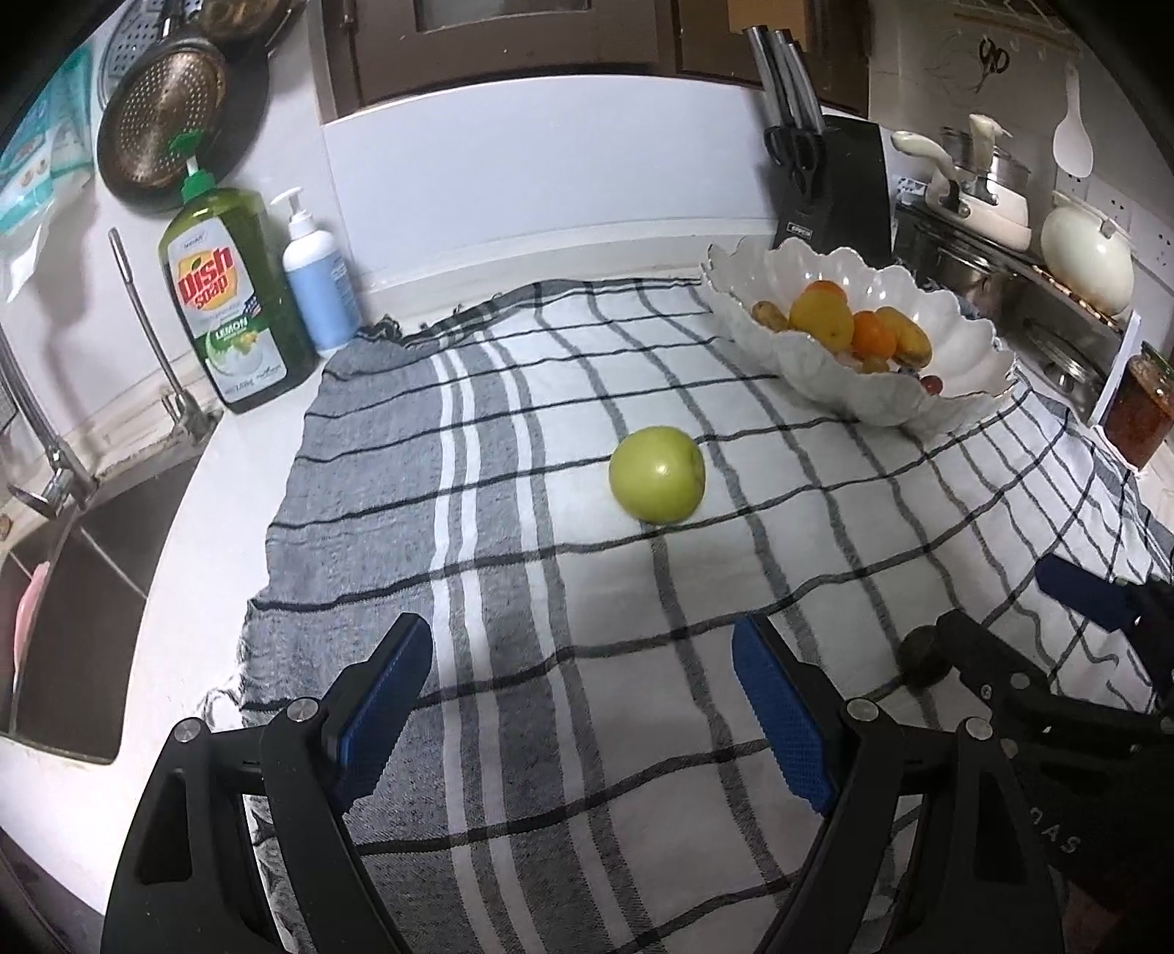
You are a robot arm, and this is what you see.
the on-screen vertical direction for getting the green apple to the black knife block seen at 845,210 is up
If the robot picked up the black knife block seen at 845,210, it would carry it to the green apple by moving it to the left in the frame.
Judged by distance to the camera, the green apple versus the black knife block seen at 845,210 is closer.
